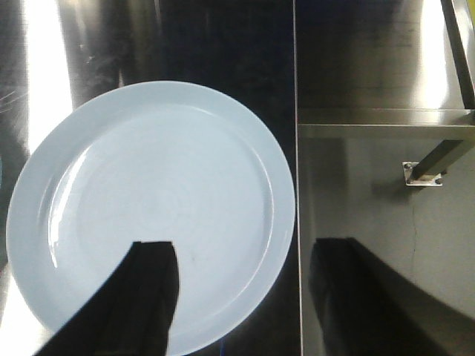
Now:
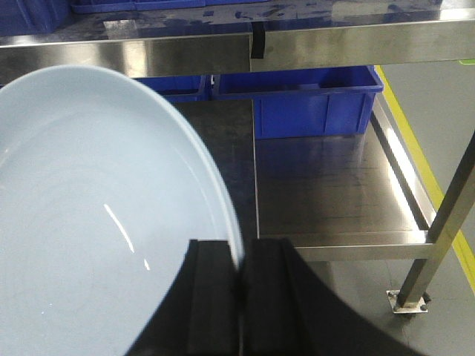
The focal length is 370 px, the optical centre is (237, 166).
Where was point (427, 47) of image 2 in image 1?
out of view
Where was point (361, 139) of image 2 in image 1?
out of view
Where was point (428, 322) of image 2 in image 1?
[439, 193]
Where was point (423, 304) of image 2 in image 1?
[439, 178]
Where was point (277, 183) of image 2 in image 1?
[301, 39]
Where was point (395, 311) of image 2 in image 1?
[408, 183]
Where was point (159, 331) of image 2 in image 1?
on the gripper
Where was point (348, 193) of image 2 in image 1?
[387, 57]
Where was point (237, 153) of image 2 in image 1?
[272, 26]
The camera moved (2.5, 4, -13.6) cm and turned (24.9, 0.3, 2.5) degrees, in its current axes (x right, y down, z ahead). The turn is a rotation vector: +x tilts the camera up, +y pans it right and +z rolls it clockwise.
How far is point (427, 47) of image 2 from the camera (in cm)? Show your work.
In image 1: out of view, so can't triangulate
Depth by eye ≈ 51.1 cm
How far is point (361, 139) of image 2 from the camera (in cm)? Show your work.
In image 1: out of view, so can't triangulate
Depth by eye ≈ 113.9 cm
